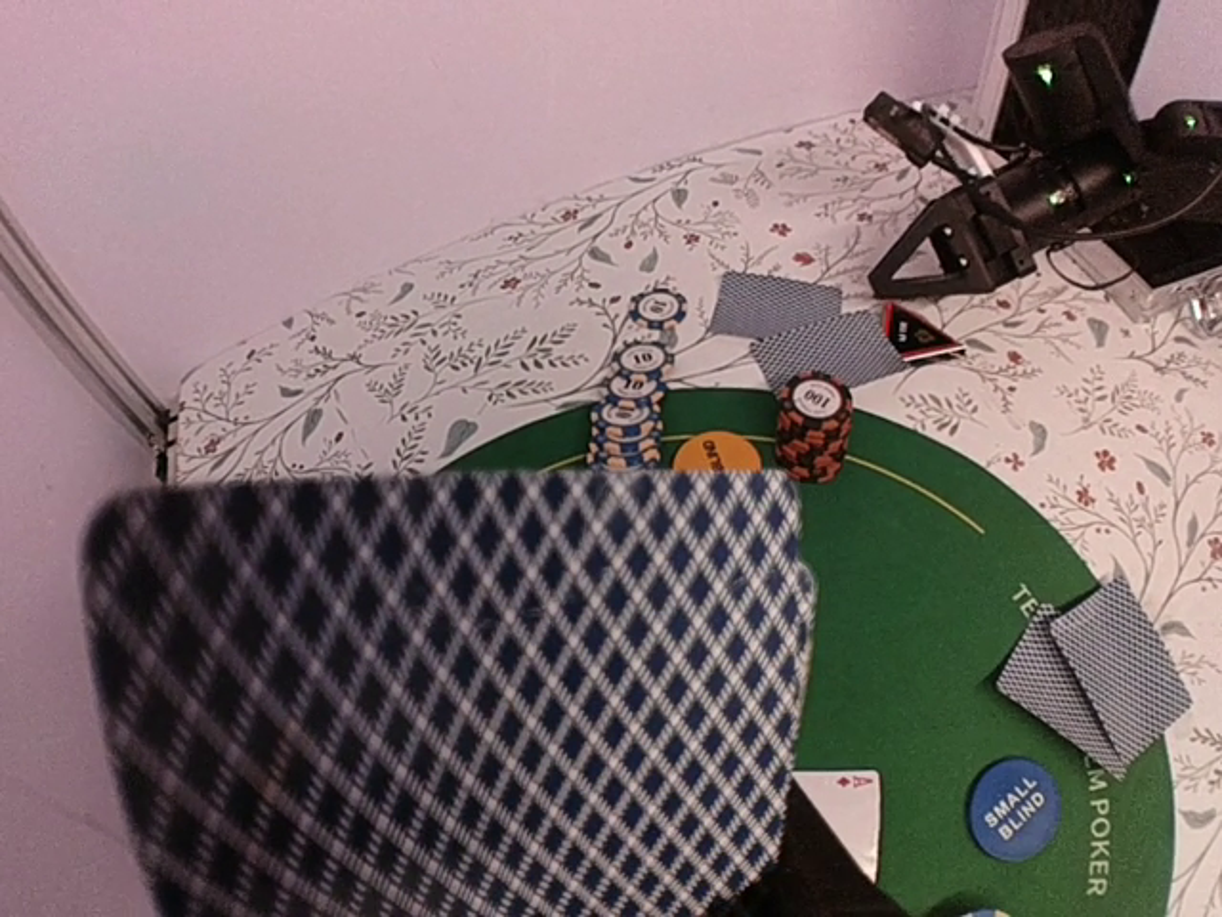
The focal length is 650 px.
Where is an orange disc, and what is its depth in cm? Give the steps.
Position in the image: (718, 449)
Edge pixels: (678, 451), (757, 451)
Span in the image = 757 - 678 = 79 px
Actual span ~ 4.4 cm
Distance from the camera = focal length * actual span / span in the image = 650 * 4.4 / 79 = 36.2 cm
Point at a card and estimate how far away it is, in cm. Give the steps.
Position in the image: (757, 304)
Edge pixels: (718, 301), (833, 316)
Span in the image = sqrt((833 - 718)**2 + (316 - 301)**2) = 116 px
Actual span ~ 7.9 cm
Distance from the camera = focal length * actual span / span in the image = 650 * 7.9 / 116 = 44.3 cm
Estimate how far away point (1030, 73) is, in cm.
28.4
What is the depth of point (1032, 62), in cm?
27.8
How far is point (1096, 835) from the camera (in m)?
0.205
